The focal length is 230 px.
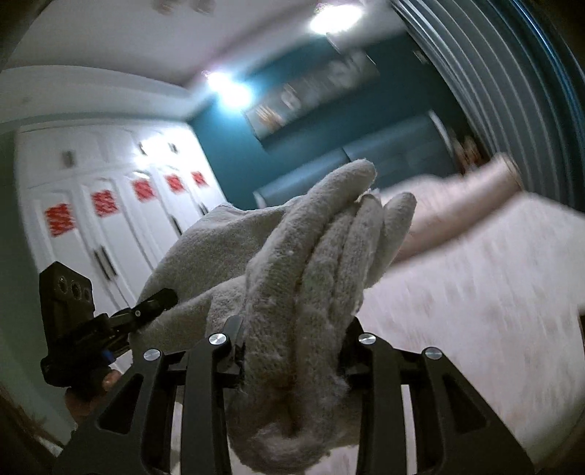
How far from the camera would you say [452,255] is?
68.6cm

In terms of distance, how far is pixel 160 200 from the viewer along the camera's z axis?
5.153 ft

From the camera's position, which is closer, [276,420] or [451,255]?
[276,420]

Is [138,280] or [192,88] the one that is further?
[192,88]

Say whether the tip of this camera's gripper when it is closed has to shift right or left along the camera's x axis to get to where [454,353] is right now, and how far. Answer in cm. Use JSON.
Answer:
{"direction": "right", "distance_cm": 36.4}

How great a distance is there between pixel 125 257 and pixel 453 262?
1.739m

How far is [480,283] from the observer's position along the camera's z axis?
0.476m

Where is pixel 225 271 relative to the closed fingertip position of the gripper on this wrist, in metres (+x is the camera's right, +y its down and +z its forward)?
(-0.054, -0.010, 0.040)

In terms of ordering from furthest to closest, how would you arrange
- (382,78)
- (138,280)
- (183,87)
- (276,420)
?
1. (183,87)
2. (382,78)
3. (138,280)
4. (276,420)

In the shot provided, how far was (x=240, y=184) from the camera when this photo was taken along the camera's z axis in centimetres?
215.9

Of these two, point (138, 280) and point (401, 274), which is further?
point (138, 280)

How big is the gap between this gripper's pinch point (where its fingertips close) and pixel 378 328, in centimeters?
58.0

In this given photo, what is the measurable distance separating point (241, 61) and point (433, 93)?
1.814 metres

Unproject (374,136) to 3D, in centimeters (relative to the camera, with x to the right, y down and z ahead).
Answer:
(65.7, -81.1, 159.6)

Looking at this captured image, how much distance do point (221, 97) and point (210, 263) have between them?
96.11 inches

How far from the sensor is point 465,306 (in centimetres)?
45.1

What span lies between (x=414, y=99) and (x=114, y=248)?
2.513 metres

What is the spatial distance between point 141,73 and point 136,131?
550 mm

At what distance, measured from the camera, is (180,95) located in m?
1.704

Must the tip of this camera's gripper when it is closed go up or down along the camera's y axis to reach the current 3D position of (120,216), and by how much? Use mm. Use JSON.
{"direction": "up", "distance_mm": 184}

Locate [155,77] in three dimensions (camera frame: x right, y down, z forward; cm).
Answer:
(-125.0, -146.0, 136.5)

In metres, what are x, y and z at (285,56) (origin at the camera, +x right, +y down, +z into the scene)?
(-0.073, -1.758, 1.655)

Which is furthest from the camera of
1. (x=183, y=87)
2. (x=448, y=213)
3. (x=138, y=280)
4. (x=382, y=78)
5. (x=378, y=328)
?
(x=183, y=87)

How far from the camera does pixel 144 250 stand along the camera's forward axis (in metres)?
1.318

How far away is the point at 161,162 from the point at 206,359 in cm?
207.1

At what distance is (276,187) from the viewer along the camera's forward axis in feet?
6.646

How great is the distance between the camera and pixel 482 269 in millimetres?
515
